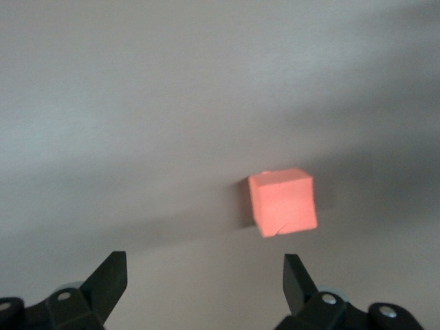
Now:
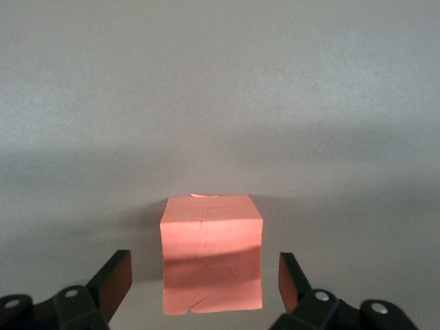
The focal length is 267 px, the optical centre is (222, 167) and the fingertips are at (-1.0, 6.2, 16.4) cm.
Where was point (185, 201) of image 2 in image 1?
[261, 176]
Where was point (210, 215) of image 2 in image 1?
[282, 179]
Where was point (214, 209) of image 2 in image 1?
[282, 176]
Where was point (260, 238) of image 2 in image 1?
[312, 188]
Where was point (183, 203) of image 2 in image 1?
[261, 177]
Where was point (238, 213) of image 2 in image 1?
[297, 176]
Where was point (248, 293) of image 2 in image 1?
[309, 219]
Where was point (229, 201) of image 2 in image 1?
[288, 172]
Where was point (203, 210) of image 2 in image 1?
[276, 178]
